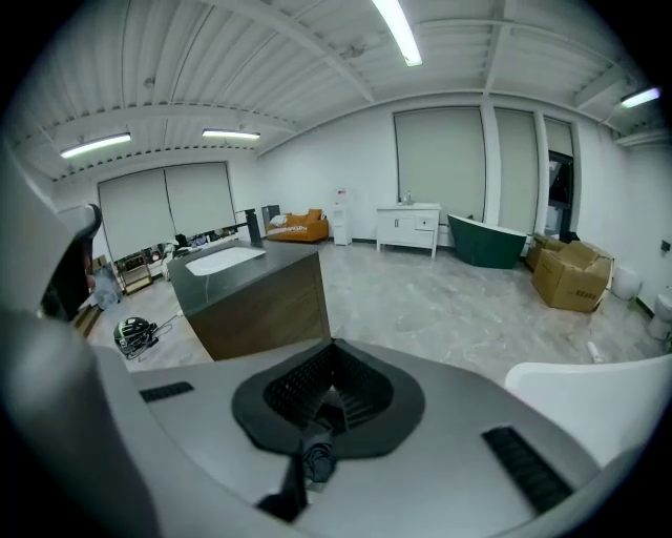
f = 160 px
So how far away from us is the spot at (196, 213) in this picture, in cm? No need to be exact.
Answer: roughly 345 centimeters
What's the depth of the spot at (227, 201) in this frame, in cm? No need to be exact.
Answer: roughly 406 centimeters
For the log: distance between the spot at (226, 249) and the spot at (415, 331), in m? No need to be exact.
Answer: roughly 1.39 meters
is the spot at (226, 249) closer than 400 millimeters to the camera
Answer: no
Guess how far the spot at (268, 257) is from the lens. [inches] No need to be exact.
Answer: roughly 21 inches
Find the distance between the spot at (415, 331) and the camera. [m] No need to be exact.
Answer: roughly 1.07 meters
